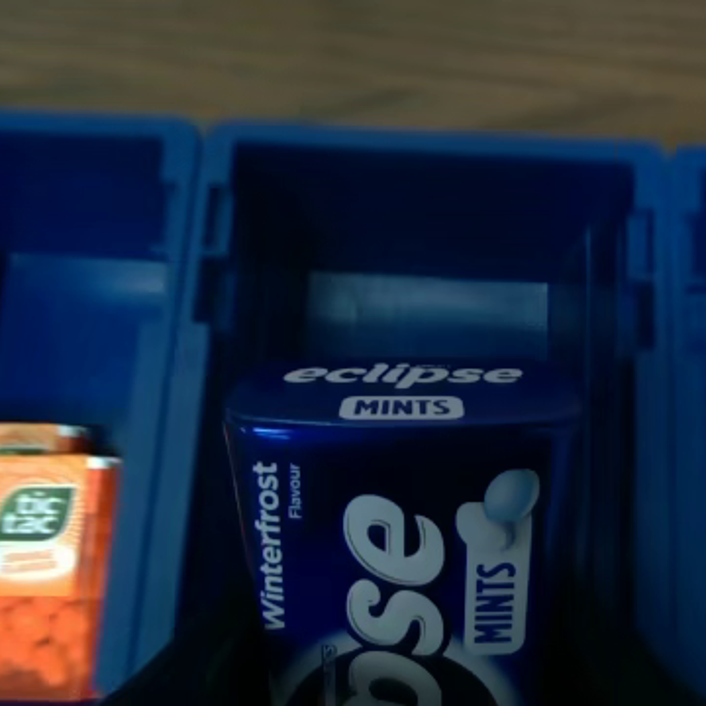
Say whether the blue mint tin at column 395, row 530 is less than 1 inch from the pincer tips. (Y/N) N
